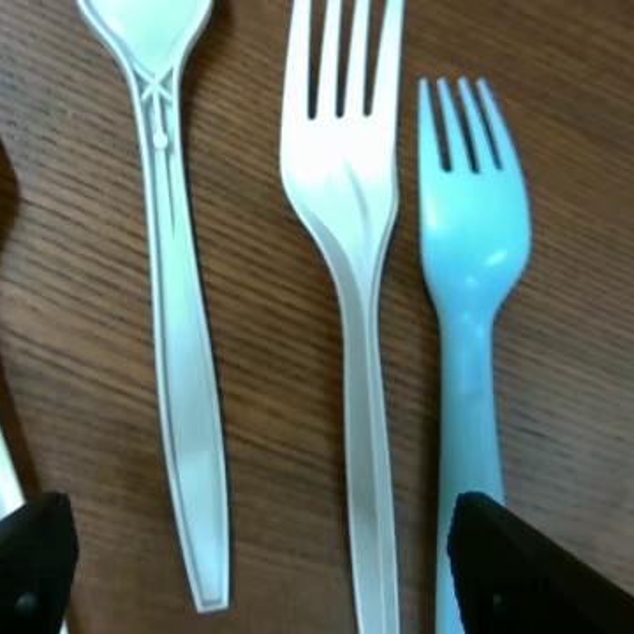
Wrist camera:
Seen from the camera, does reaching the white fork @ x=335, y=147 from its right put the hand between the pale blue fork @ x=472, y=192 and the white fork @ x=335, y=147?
yes

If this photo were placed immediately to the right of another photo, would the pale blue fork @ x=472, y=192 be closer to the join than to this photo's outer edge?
no

